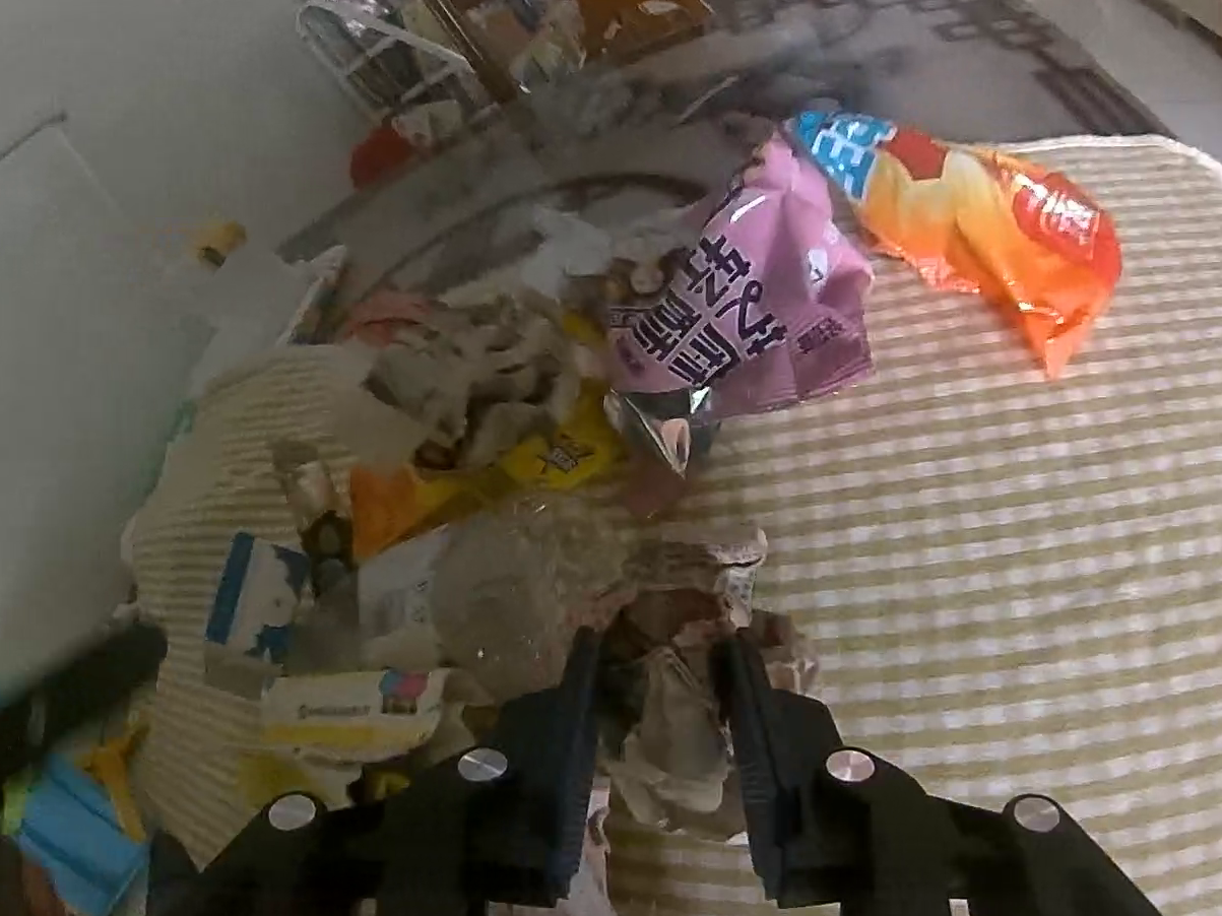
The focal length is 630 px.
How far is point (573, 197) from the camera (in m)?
0.380
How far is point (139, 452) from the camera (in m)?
0.503
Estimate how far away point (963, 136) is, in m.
0.260
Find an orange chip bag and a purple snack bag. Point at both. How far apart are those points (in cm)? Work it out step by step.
Orange chip bag: pixel (983, 220), depth ≈ 17.3 cm
Purple snack bag: pixel (758, 322), depth ≈ 18.1 cm
Gap in the image plane ≈ 8.7 cm
Depth gap = 18.1 − 17.3 = 0.8 cm
Distance = √(gap in the image plane² + depth gap²) = √(8.7² + 0.8²) = 8.7 cm
